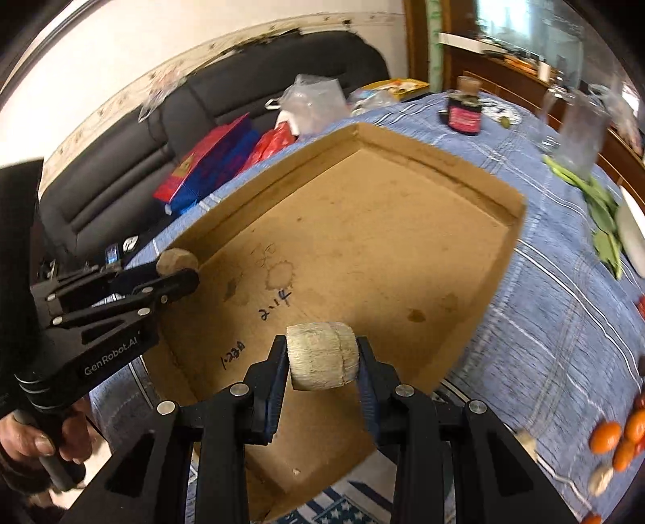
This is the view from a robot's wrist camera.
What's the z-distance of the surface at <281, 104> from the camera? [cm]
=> The surface at <281, 104> sits about 58.8 cm away.
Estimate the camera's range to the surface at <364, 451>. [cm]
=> Around 9.9 cm.
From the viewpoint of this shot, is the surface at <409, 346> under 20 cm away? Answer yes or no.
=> yes
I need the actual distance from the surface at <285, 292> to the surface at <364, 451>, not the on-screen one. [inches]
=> It comes to 4.7 in.
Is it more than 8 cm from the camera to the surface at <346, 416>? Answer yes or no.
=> yes
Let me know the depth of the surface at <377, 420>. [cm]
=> Maybe 6.6 cm.
